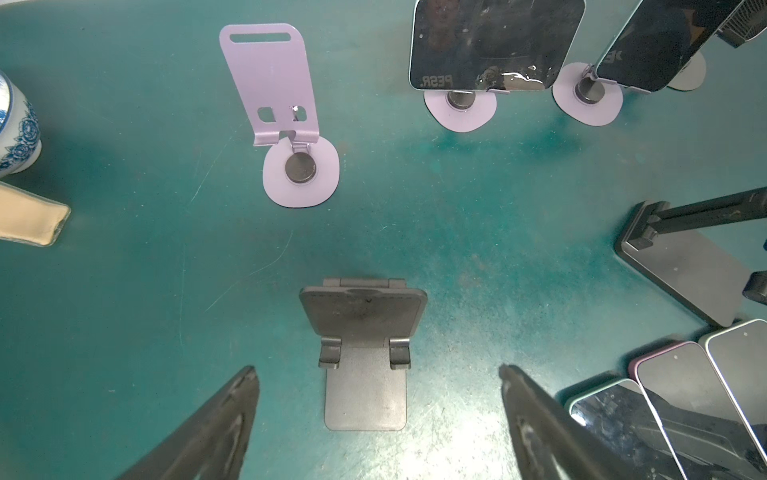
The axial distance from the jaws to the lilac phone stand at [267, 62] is 0.17 m.
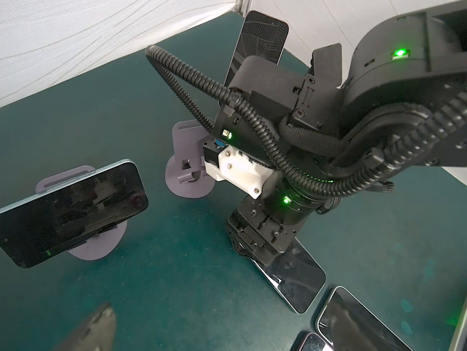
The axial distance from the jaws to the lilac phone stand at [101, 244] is 0.20 m.
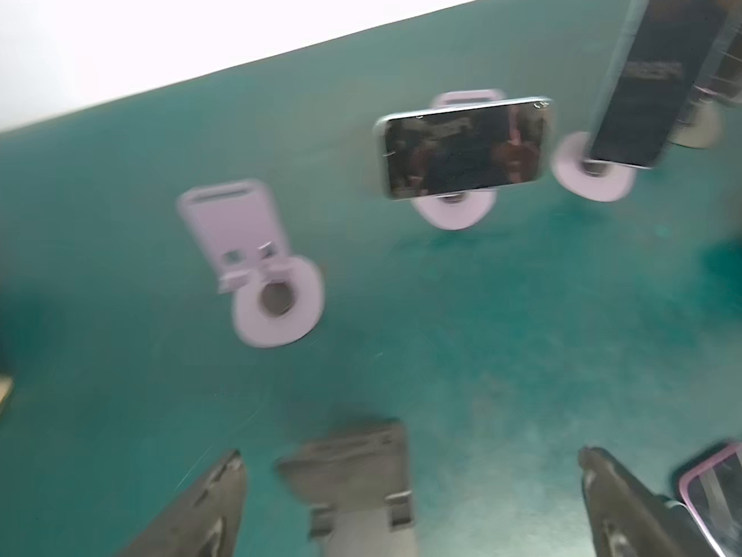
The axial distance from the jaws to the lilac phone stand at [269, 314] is 0.24 m.
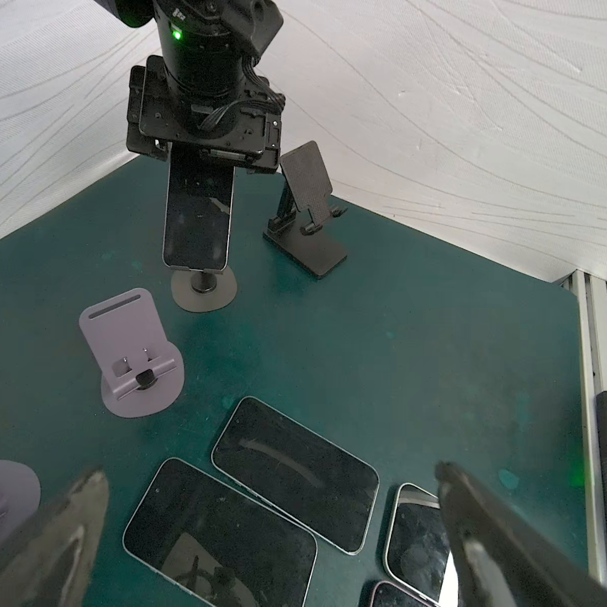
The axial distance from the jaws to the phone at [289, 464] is 0.15 m.
